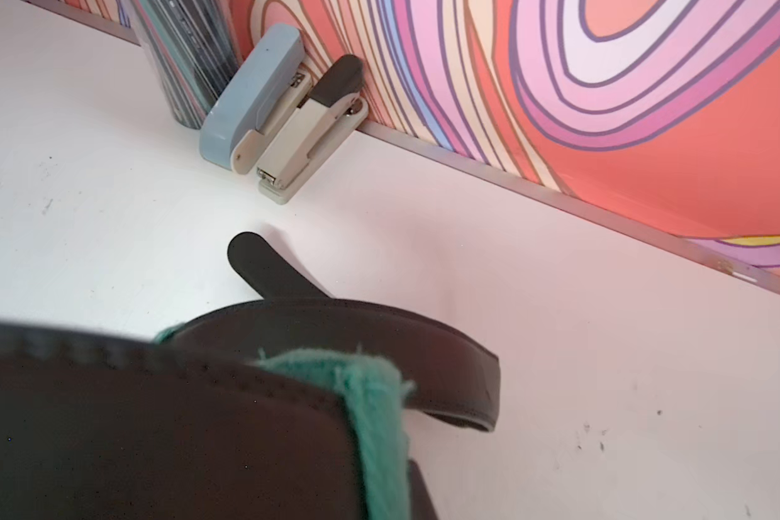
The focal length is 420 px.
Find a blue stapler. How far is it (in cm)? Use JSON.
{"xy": [267, 88], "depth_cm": 40.9}
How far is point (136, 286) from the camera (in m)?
0.35
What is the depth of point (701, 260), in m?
0.40
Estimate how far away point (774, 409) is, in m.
0.33
